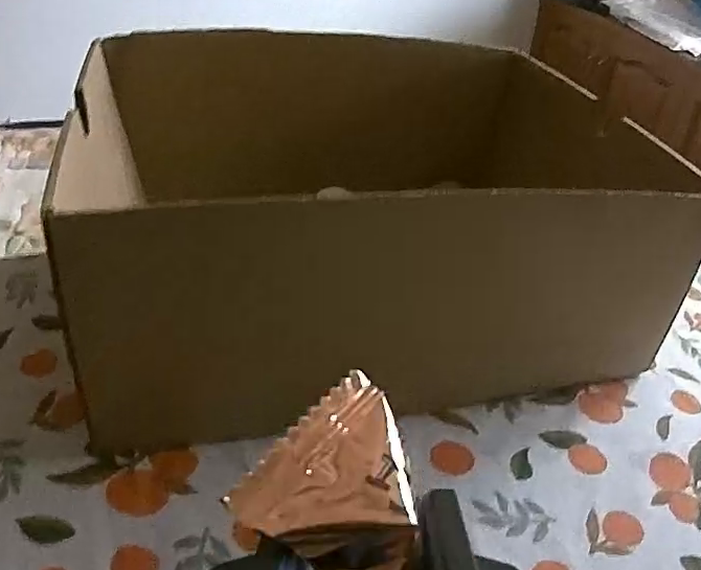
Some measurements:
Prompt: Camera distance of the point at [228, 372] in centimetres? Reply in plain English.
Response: Approximately 25.2 cm.

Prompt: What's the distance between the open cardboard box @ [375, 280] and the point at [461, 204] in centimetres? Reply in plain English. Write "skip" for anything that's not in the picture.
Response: That's roughly 4.4 cm.

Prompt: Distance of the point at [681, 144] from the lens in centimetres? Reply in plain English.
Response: About 158.5 cm from the camera.

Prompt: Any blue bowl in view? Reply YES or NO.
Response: NO

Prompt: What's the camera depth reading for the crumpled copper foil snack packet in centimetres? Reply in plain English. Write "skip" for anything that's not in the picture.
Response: Approximately 10.2 cm.

